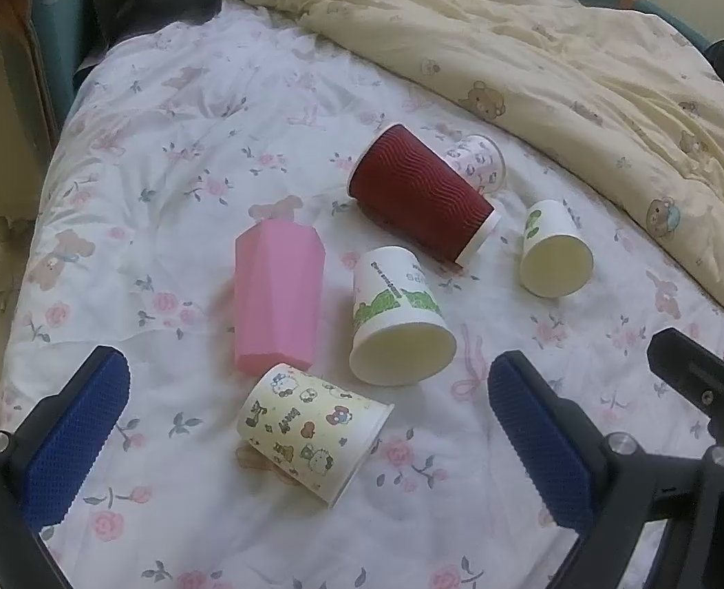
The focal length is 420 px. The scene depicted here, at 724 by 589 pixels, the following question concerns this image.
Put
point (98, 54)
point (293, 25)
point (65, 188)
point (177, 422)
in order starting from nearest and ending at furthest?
point (177, 422), point (65, 188), point (98, 54), point (293, 25)

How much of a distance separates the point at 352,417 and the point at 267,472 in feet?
0.24

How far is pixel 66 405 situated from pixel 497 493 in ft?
0.89

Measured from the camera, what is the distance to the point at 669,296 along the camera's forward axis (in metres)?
0.39

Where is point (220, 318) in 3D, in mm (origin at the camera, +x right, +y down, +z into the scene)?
(-104, 19, 301)

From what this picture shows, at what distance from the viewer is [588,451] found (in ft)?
0.24

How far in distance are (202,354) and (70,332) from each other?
98mm

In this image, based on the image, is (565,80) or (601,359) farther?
(565,80)

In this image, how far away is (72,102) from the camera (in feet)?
1.34

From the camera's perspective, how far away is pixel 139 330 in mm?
271

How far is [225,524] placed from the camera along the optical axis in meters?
0.21

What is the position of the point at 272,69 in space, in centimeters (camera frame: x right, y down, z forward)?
(-12.2, -31.4, 52.6)

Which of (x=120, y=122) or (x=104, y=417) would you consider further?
(x=120, y=122)

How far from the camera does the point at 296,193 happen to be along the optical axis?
1.307 feet

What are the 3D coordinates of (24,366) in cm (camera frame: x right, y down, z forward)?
(-22.6, 6.0, 22.1)

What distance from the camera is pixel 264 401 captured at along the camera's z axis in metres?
0.22

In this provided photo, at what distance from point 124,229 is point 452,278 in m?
0.29

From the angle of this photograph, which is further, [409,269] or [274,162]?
[274,162]

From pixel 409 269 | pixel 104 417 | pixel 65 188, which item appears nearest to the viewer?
pixel 104 417

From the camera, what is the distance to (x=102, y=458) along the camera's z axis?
218mm

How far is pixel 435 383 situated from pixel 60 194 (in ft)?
1.22

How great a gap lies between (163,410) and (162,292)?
0.09m

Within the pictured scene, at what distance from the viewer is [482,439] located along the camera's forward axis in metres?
0.29
